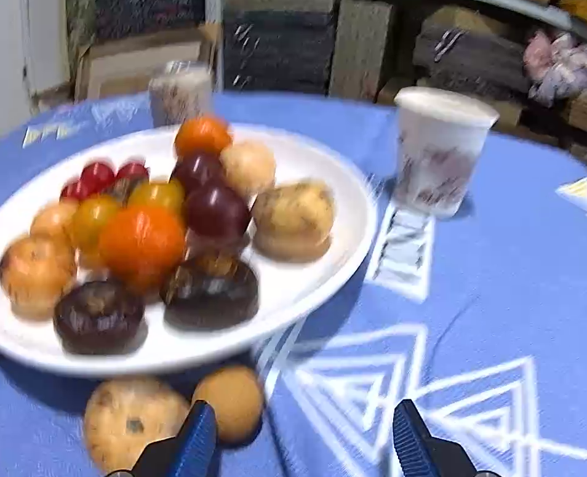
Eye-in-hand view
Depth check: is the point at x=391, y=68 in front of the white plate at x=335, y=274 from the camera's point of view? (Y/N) N
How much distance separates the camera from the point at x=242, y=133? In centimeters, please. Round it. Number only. 31
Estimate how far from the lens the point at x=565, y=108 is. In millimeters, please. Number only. 882
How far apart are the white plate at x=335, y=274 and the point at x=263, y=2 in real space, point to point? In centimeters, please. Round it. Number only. 129
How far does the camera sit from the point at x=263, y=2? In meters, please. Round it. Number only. 1.13
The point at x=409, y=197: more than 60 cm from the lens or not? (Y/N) N
